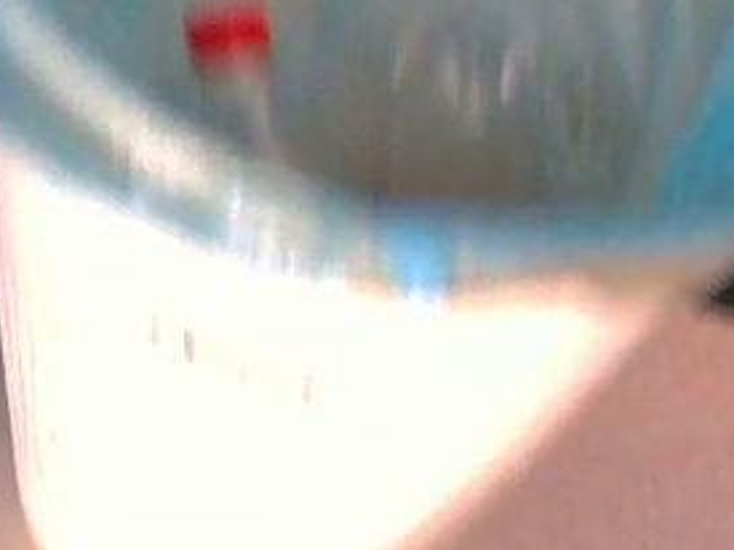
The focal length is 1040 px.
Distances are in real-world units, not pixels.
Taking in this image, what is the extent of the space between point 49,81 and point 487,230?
10.5 centimetres

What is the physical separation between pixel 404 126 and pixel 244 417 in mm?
192

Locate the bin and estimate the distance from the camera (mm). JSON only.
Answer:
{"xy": [249, 476], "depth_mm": 331}

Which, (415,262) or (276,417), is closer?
(415,262)

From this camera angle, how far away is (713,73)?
1.097 feet

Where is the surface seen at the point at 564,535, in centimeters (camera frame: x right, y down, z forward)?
(10.8, 14.3, 55.5)

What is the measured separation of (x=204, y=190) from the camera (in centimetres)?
23.6

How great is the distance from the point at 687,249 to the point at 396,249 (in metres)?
0.08

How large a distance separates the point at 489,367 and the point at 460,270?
0.166 ft

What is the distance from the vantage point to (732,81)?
32.8cm

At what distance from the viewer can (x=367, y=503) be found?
1.121 feet

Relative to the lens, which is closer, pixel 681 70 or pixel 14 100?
pixel 14 100

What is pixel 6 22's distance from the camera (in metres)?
0.26

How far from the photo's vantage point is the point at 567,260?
0.24 meters

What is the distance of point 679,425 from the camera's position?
632 millimetres

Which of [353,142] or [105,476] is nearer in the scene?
[105,476]

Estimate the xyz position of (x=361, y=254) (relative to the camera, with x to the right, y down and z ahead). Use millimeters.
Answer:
(-1, -4, 233)

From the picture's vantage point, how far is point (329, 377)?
28.0 centimetres
